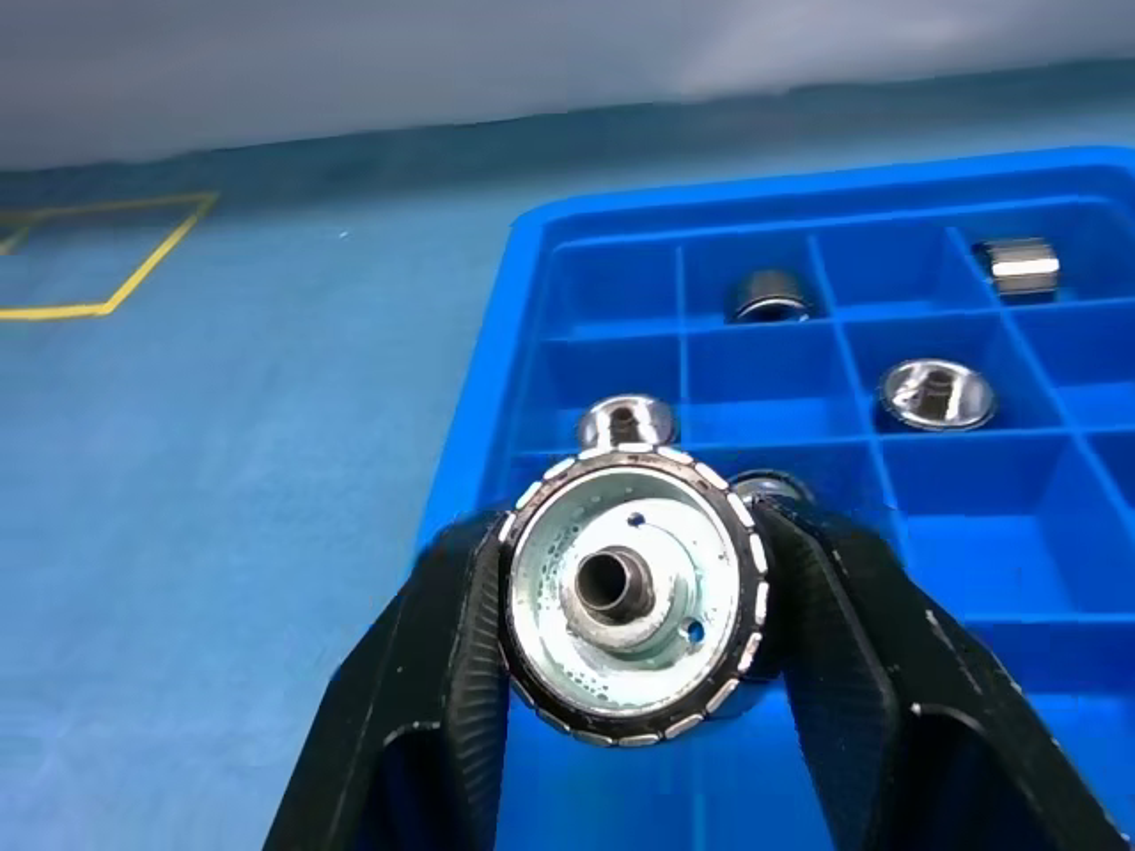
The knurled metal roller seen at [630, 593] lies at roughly 8 centimetres from the camera.
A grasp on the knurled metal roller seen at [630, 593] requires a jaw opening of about 3 centimetres.
